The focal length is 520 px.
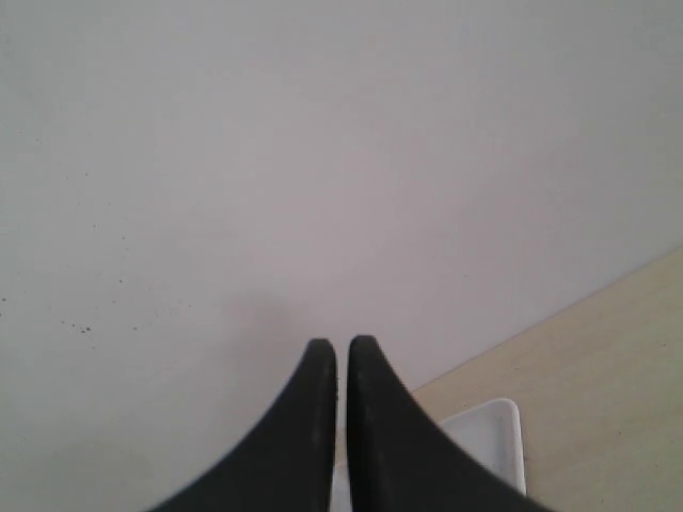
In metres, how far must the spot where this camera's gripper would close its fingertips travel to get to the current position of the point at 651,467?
0.381

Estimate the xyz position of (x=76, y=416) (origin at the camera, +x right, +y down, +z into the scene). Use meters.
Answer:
(-0.393, 0.274, 0.793)

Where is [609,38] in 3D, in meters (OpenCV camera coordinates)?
(0.297, -0.214, 0.584)

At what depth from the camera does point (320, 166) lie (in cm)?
65.7

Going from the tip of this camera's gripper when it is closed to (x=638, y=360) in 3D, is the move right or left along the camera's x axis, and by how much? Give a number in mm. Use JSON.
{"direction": "right", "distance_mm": 285}

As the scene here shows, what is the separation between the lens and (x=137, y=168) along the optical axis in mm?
688

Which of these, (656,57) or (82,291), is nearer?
(656,57)

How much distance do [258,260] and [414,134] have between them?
260mm

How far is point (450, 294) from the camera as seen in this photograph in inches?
26.68

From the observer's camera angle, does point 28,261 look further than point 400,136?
Yes

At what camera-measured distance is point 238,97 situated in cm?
64.9

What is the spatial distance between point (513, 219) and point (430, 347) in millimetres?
200

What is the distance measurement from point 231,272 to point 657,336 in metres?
0.496

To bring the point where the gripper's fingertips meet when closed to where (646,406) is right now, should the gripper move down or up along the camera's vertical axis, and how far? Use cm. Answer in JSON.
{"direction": "down", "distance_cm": 11.4}

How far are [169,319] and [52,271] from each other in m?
0.175

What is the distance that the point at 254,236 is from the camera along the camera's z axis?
691 millimetres

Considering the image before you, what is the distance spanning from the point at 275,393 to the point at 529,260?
38.7 cm

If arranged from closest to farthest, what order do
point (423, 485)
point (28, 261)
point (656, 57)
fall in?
point (423, 485) → point (656, 57) → point (28, 261)

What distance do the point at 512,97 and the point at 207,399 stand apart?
1.883 ft

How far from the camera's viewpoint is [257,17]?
623 millimetres

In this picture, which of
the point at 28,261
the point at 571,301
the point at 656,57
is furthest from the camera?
the point at 28,261

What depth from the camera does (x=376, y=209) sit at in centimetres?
66.2

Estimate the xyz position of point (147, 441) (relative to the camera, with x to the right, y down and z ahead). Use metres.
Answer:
(-0.284, 0.309, 0.788)

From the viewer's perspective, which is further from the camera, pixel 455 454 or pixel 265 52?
pixel 265 52

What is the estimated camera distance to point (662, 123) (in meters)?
0.598

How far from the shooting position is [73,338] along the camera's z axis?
76.2cm

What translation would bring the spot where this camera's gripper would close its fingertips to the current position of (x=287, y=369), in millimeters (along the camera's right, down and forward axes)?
(-72, 158, 612)
